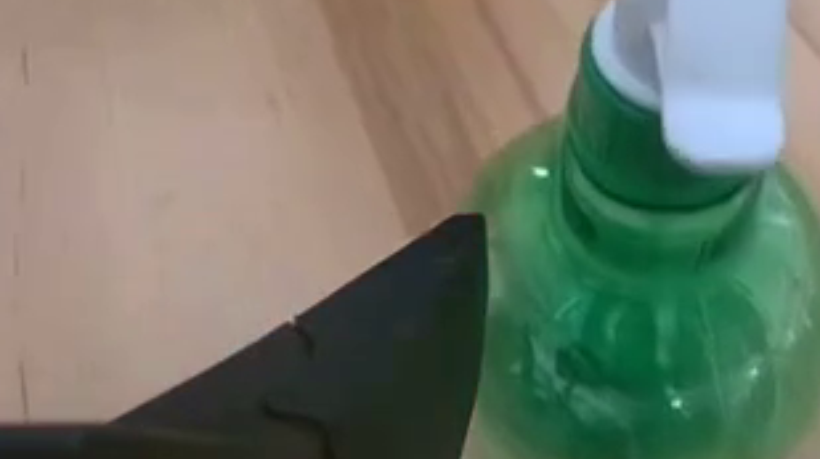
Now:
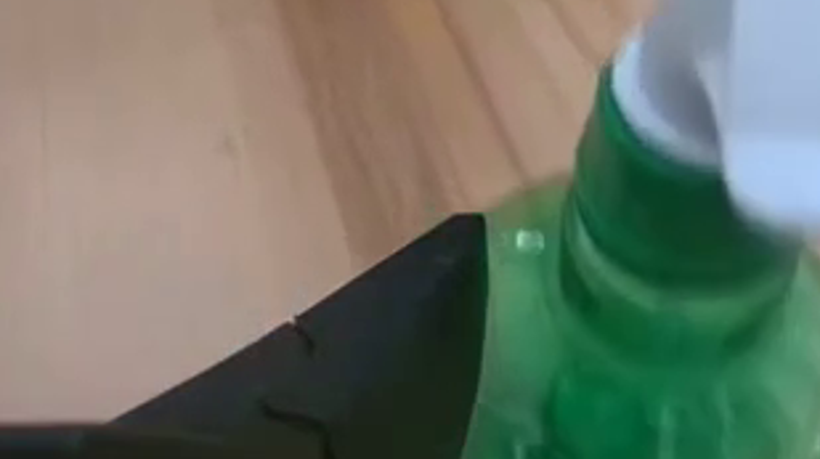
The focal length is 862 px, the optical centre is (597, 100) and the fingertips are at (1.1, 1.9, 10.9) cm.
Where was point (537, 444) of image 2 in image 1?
[553, 343]
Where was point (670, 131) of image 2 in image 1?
[639, 85]
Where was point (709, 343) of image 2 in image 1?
[688, 256]
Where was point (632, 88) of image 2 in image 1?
[608, 50]
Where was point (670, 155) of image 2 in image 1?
[641, 104]
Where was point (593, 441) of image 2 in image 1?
[599, 338]
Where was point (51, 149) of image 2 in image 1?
[117, 110]
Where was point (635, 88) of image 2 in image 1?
[610, 50]
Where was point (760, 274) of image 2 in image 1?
[725, 196]
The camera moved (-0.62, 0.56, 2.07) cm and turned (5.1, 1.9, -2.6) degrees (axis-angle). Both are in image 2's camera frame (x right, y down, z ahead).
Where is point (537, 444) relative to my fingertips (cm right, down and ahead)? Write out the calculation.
Match in image 1: (553, 343)
Lens distortion: small
Corrected for the turn = (553, 343) rotated by (-5.1, -1.9, 2.6) degrees = (509, 426)
Disparity in x = 509 - 537 = -28 px
Pixels from centre = 509 - 597 = -88 px
Depth = (focal length * move right - pixels from centre * move ahead) / disparity = (862 * (-0.62) - (-88) * 2.07) / (-28) = (-534.44 - (-182.16)) / (-28) = -352.28 / (-28) = 12.6 cm
Right of the camera = (x - centre x) * depth / focal length = (537 - 597) * 12.6 / 862 = -0.9 cm
Down from the camera = (y - centre y) * depth / focal length = (444 - 100) * 12.6 / 862 = 5.0 cm
From the fingertips = (right, down, depth) - fingertips = (-0.9, 5.0, 12.6) - (1.1, 1.9, 10.9) = (-2.0, 3.1, 1.7) cm
Between the fingers? no
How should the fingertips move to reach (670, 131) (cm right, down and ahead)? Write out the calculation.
Match in image 1: (639, 85)
Lens distortion: small
Corrected for the turn = (639, 85) rotated by (-5.1, -1.9, 2.6) degrees = (609, 163)
Disparity in x = 609 - 670 = -61 px
Pixels from centre = 609 - 597 = 12 px
Depth = (focal length * move right - pixels from centre * move ahead) / disparity = (862 * (-0.62) - 12 * 2.07) / (-61) = (-534.44 - 24.84) / (-61) = -559.28 / (-61) = 9.2 cm
Right of the camera = (x - centre x) * depth / focal length = (670 - 597) * 9.2 / 862 = 0.8 cm
Down from the camera = (y - centre y) * depth / focal length = (131 - 100) * 9.2 / 862 = 0.3 cm
From the fingertips = (right, down, depth) - fingertips = (0.8, 0.3, 9.2) - (1.1, 1.9, 10.9) = (-0.3, -1.6, -1.7) cm
Between the fingers? no
